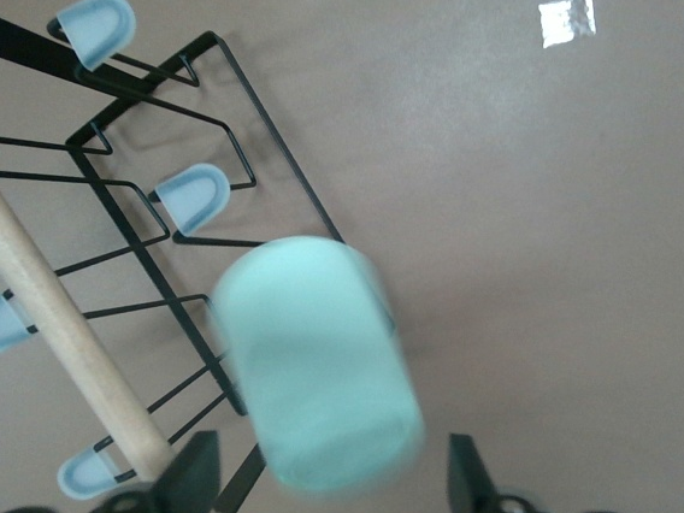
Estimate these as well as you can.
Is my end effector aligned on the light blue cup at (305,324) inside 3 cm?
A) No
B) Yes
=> A)
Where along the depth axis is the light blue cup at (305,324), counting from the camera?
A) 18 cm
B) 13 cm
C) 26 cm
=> A)
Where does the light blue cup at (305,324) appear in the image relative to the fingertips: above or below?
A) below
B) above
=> B)
